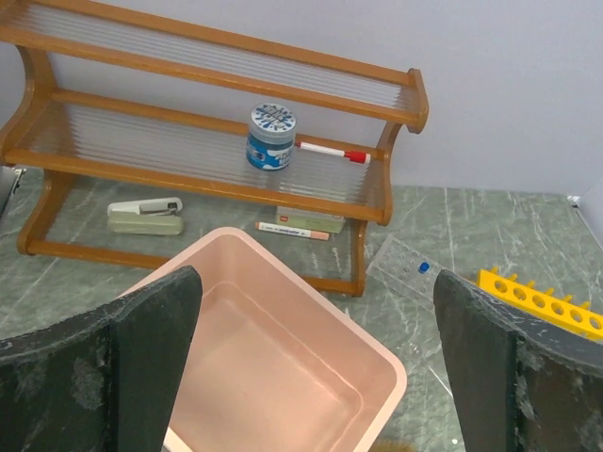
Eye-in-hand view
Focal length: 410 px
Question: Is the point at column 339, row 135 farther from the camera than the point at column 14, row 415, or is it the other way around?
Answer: The point at column 339, row 135 sits farther back.

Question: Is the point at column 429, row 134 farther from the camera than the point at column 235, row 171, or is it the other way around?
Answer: The point at column 429, row 134 sits farther back.

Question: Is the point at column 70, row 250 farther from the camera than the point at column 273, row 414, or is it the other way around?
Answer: The point at column 70, row 250 sits farther back.

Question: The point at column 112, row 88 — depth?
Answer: Maybe 59.0 cm.

